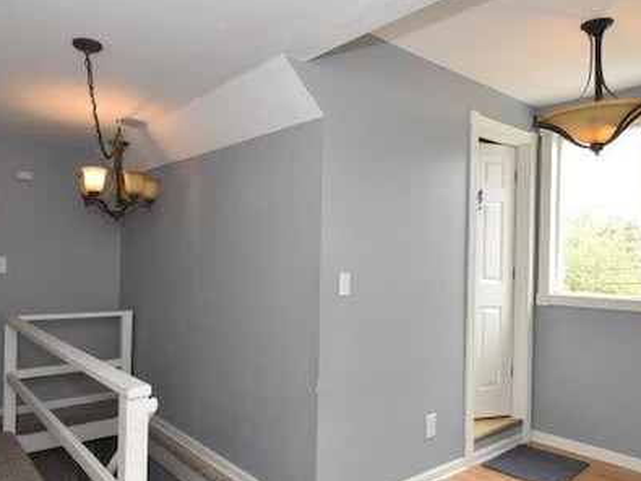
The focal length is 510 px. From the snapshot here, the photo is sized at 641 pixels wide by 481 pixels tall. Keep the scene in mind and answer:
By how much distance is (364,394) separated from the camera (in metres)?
2.62

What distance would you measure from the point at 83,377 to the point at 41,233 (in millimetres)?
1247

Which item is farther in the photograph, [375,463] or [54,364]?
[54,364]

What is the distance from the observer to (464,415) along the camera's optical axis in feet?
10.5

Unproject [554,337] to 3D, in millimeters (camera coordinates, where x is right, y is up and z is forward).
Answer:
(1634, -691, 3793)

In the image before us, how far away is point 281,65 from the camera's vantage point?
7.90ft

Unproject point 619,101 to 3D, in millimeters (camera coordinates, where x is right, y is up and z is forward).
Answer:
(1219, 568, 2286)

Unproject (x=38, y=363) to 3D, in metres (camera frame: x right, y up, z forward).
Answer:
(-2.27, -0.98, 3.86)

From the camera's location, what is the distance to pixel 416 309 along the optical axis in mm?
2919

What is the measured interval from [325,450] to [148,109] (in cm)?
228

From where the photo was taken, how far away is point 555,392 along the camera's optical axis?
12.3 feet

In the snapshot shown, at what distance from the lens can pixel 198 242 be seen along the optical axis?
329 centimetres

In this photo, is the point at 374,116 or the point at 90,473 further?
the point at 374,116

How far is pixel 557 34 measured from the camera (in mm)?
2680

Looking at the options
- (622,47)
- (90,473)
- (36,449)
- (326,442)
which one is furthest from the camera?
(36,449)

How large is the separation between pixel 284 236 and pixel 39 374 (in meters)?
2.16

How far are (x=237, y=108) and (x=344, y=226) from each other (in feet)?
2.94

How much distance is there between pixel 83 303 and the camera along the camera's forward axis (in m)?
4.15

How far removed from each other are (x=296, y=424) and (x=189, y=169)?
6.03ft

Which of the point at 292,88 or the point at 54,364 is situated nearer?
the point at 292,88

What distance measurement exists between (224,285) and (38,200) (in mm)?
2044

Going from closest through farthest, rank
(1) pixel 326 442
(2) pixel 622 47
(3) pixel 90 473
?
(3) pixel 90 473
(1) pixel 326 442
(2) pixel 622 47

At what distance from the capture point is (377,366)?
2.70 metres
